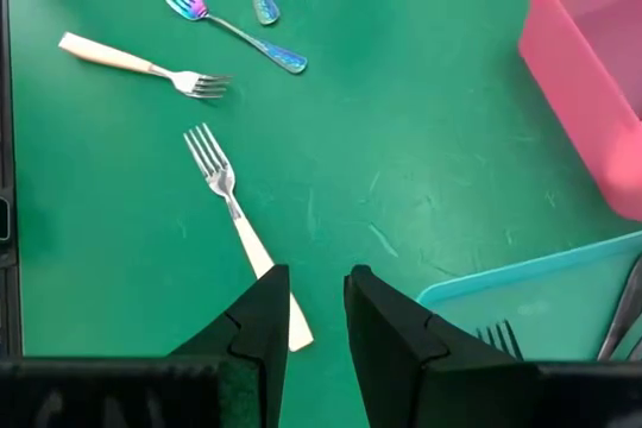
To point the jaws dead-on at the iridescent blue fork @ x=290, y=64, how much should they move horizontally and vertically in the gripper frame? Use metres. 0.003 metres to the left, then 0.062 metres up
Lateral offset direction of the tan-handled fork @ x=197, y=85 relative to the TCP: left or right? left
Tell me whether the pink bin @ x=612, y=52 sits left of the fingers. no
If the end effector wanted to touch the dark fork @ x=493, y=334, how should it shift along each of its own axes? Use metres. 0.133 metres to the right, then 0.110 metres down, then 0.118 metres forward
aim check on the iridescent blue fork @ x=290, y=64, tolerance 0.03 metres no
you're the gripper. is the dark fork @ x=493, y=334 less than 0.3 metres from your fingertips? yes
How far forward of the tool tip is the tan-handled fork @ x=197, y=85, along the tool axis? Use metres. about 0.284 metres
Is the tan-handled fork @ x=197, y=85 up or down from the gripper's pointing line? up
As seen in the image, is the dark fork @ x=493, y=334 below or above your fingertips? below
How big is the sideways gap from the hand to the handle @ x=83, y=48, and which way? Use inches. 8.4 inches to the left
